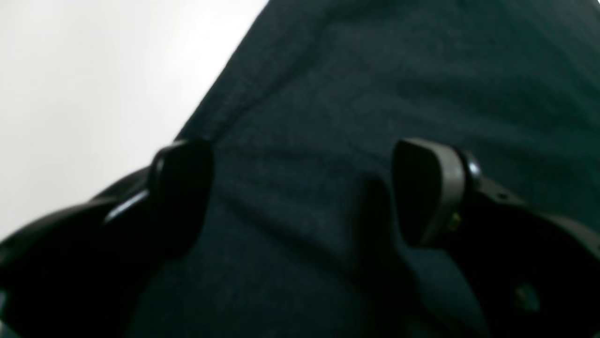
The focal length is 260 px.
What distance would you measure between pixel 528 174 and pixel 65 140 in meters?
0.222

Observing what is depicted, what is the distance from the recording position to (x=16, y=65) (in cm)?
11.1

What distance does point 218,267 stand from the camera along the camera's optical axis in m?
0.099

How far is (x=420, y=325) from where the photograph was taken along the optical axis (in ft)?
0.346

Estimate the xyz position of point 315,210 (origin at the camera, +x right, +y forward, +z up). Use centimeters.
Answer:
(0.4, 11.1, -1.7)

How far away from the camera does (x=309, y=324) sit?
0.099 metres

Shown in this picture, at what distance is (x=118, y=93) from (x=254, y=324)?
117 millimetres

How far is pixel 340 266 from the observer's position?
10.5cm

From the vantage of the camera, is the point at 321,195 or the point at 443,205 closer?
the point at 443,205

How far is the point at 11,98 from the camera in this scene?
108 millimetres

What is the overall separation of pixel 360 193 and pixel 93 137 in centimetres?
12.0

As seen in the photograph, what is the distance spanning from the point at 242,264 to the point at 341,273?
1.58 inches

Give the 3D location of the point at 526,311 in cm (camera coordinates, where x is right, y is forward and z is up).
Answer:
(4.9, 5.6, -3.1)

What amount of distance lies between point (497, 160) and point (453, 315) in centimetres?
8.1

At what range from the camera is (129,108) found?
0.116 metres

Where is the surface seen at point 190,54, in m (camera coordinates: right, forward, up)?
(-0.057, 0.126, 0.058)

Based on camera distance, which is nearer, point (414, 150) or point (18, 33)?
point (414, 150)

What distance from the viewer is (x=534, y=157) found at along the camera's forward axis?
0.433 ft

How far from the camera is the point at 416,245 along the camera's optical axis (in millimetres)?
79
